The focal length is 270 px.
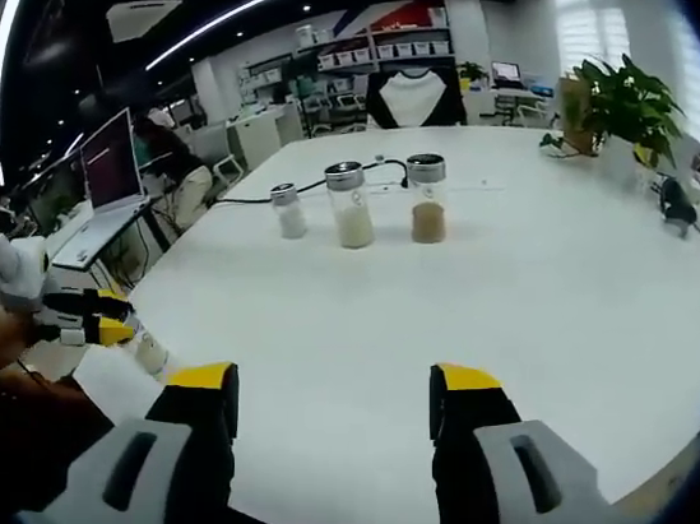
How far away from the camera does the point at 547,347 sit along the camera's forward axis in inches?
8.78

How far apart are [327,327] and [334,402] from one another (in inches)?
3.82

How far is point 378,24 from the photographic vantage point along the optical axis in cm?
340.6

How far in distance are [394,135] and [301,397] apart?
950 mm

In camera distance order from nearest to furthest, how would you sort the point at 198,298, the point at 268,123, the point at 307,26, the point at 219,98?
the point at 198,298
the point at 268,123
the point at 307,26
the point at 219,98

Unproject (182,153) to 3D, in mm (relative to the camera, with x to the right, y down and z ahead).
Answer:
(-1299, -836, 1674)

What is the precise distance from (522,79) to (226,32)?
207.11 inches

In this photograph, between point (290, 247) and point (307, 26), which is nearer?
point (290, 247)

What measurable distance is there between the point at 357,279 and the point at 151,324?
0.352 meters

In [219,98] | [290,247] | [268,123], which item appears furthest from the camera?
[219,98]

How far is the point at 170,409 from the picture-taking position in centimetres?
6.0

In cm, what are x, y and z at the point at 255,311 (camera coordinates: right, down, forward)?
(-12.8, 7.0, 34.8)

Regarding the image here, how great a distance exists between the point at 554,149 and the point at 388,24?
4.771 meters

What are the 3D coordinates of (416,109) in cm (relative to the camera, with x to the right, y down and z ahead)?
(30.6, -67.5, 102.9)

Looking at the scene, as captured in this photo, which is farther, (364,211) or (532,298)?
(364,211)

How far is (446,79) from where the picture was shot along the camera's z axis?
0.908 meters

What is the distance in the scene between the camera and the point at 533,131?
820mm

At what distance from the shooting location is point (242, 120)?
9.811 feet

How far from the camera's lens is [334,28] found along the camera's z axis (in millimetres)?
3608

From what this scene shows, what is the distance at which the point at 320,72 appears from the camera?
4155 millimetres

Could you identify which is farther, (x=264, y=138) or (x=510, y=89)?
(x=264, y=138)

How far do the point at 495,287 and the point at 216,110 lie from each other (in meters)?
6.287

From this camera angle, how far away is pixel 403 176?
607mm
